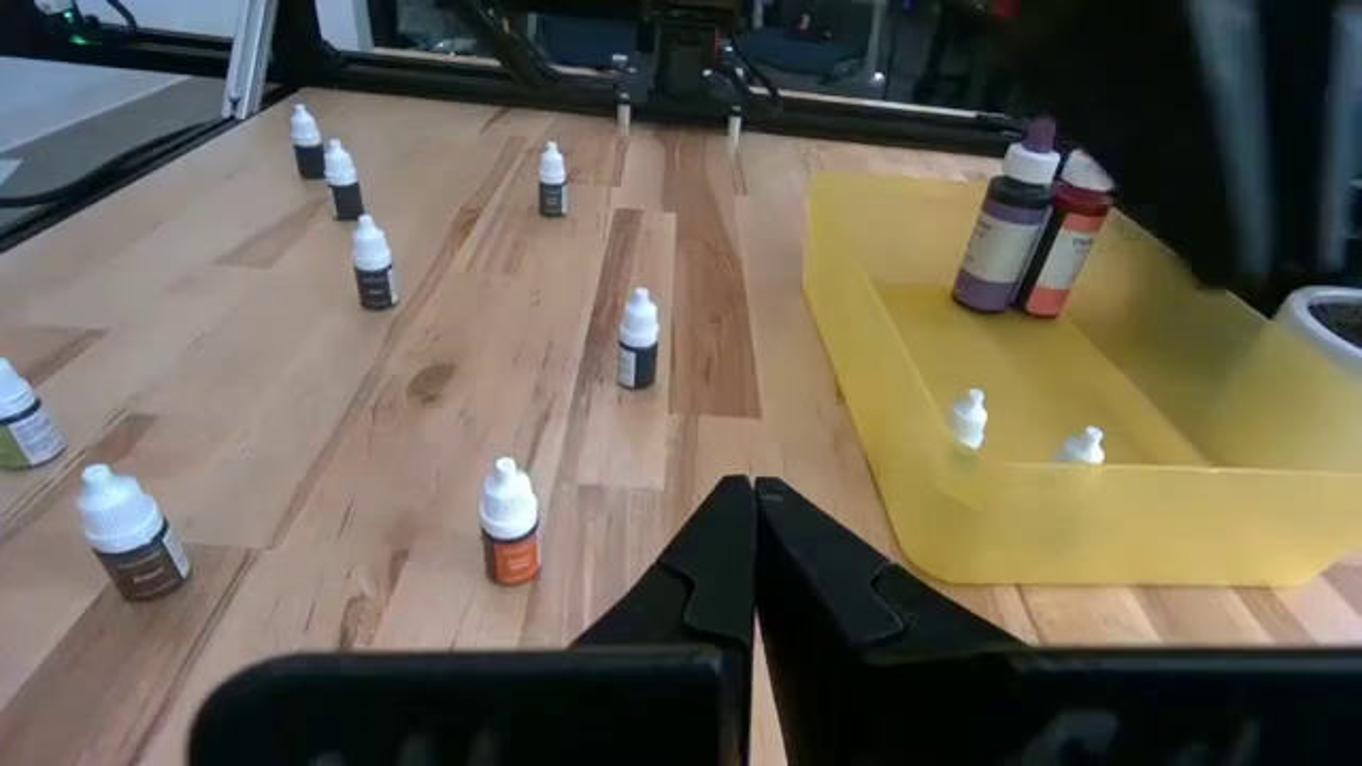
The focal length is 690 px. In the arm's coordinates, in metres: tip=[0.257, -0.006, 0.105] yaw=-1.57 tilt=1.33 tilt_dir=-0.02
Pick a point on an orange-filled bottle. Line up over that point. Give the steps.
Orange-filled bottle: at (507, 524)
Going straight down, the gripper lands: below the image
Gap right in the image ≈ -0.060 m
Gap up in the image ≈ 0.080 m
Image right, in the arm's axes = (cos(yaw), sin(yaw)) = (cos(-1.57), sin(-1.57)) = (0.001, -1.000)
Image up, in the arm's axes = (-sin(yaw), cos(yaw)) = (1.000, 0.001)
Move = gap right × image right + gap up × image up = -0.060 × (0.001, -1.000) + 0.080 × (1.000, 0.001) = (0.080, 0.060) m
New position = tip + move = (0.257, -0.006) + (0.080, 0.060) = (0.337, 0.054) m
Length of the move = √(0.080² + 0.060²) = 0.100 m
Lined up before moving (within 0.02 m)? 0.100 ≥ 0.02, so no
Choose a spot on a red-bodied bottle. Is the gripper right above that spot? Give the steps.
Red-bodied bottle: at (1067, 239)
Going straight down, the gripper lands: below the image
Gap right in the image ≈ 0.222 m
Gap up in the image ≈ 0.303 m
Image right, in the arm's axes = (cos(yaw), sin(yaw)) = (cos(-1.57), sin(-1.57)) = (0.001, -1.000)
Image up, in the arm's axes = (-sin(yaw), cos(yaw)) = (1.000, 0.001)
Move = gap right × image right + gap up × image up = 0.222 × (0.001, -1.000) + 0.303 × (1.000, 0.001) = (0.303, -0.222) m
New position = tip + move = (0.257, -0.006) + (0.303, -0.222) = (0.560, -0.228) m
Length of the move = √(0.303² + (-0.222)²) = 0.376 m
Lined up (within 0.02 m)? 0.376 ≥ 0.02, so no
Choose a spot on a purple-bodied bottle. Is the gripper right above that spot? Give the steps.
Purple-bodied bottle: at (997, 226)
Going straight down, the gripper lands: below the image
Gap right in the image ≈ 0.180 m
Gap up in the image ≈ 0.306 m
Image right, in the arm's axes = (cos(yaw), sin(yaw)) = (cos(-1.57), sin(-1.57)) = (0.001, -1.000)
Image up, in the arm's axes = (-sin(yaw), cos(yaw)) = (1.000, 0.001)
Move = gap right × image right + gap up × image up = 0.180 × (0.001, -1.000) + 0.306 × (1.000, 0.001) = (0.306, -0.180) m
New position = tip + move = (0.257, -0.006) + (0.306, -0.180) = (0.563, -0.186) m
Length of the move = √(0.306² + (-0.180)²) = 0.355 m
Lined up (within 0.02 m)? 0.355 ≥ 0.02, so no
